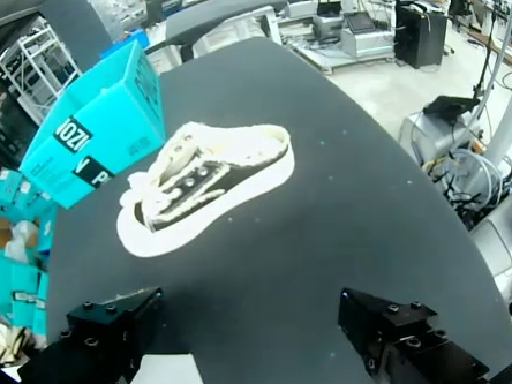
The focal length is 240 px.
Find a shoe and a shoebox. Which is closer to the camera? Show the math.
Shoe: at (209, 170), depth: about 24.6 cm
Shoebox: at (103, 126), depth: about 34.6 cm
Compare the depths: 24.6 < 34.6
Closer: shoe
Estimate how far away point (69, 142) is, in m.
0.33
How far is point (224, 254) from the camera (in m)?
0.29
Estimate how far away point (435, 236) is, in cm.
22.7
